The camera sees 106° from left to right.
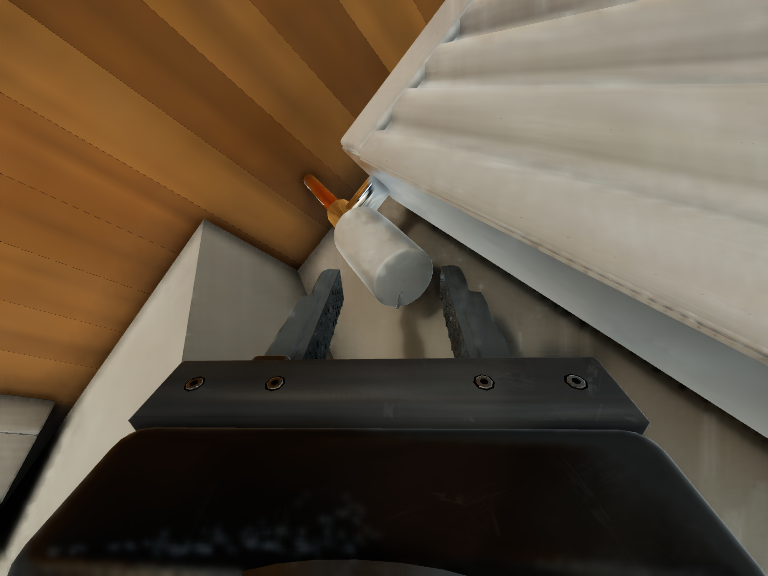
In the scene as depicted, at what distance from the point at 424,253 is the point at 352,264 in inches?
1.97

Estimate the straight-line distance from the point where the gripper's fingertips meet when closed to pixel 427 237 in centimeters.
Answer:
11.9

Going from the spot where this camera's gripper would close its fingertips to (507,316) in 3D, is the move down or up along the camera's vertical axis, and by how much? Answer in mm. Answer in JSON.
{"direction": "down", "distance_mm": 21}

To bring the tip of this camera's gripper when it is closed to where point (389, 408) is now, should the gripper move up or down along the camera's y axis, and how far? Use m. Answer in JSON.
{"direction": "down", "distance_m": 0.029}

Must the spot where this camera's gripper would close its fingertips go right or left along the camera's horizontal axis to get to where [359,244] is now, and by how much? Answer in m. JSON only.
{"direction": "left", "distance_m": 0.019}

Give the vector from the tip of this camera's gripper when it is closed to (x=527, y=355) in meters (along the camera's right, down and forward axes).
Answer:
(0.079, 0.042, 0.005)

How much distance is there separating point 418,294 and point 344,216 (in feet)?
0.262

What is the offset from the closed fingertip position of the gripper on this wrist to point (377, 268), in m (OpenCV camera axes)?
(-0.007, -0.008, -0.003)

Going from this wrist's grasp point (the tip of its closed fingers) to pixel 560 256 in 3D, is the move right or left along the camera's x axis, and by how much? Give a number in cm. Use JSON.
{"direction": "right", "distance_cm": 4.6}

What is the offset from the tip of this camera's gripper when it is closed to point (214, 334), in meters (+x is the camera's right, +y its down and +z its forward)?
(-0.117, 0.034, 0.031)

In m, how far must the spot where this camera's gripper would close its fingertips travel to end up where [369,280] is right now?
0.013

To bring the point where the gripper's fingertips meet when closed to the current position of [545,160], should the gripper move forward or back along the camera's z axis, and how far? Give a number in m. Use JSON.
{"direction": "back", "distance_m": 0.063}

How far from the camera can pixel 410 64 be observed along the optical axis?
20.2 cm

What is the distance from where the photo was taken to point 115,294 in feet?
1.113

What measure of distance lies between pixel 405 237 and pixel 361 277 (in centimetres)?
3.6

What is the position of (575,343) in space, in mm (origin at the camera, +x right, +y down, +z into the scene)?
(102, 30, 155)

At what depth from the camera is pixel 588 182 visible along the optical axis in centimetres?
8.5

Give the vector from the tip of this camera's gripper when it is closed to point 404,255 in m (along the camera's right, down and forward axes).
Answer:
(0.008, -0.015, -0.002)

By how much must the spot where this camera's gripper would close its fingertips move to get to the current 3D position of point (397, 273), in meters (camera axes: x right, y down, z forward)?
(0.004, -0.005, 0.003)

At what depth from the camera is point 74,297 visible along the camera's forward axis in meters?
0.324
